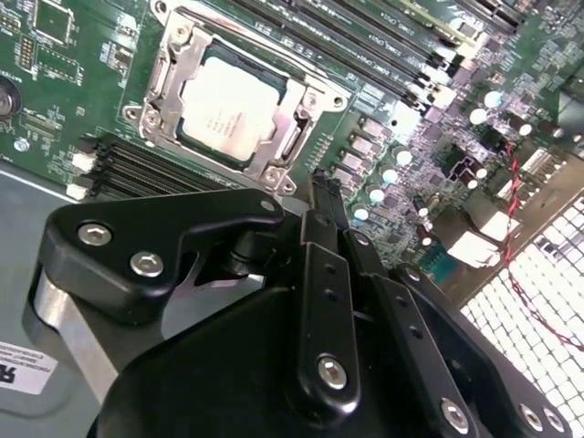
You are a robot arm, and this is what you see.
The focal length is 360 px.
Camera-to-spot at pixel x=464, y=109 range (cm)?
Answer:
Around 18.4 cm.
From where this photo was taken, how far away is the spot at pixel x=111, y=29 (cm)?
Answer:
That's 17.1 cm.
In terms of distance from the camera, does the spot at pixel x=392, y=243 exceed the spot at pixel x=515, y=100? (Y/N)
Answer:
Y.
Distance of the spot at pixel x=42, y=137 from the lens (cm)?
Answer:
Approximately 20.1 cm.
